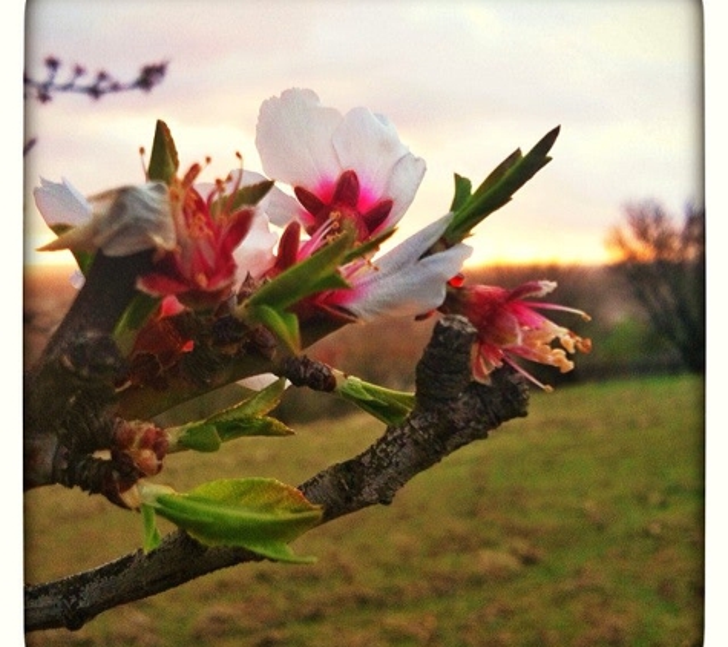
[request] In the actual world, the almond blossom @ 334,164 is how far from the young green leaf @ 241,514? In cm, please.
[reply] 7.7 centimetres
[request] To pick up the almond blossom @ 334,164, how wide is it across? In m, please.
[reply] 0.035 metres
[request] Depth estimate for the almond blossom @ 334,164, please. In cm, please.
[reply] 37.4 centimetres
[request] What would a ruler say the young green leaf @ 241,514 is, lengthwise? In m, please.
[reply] 0.034 metres
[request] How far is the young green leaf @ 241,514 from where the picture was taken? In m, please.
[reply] 0.346 metres
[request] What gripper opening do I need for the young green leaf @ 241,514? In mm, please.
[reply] 13 millimetres
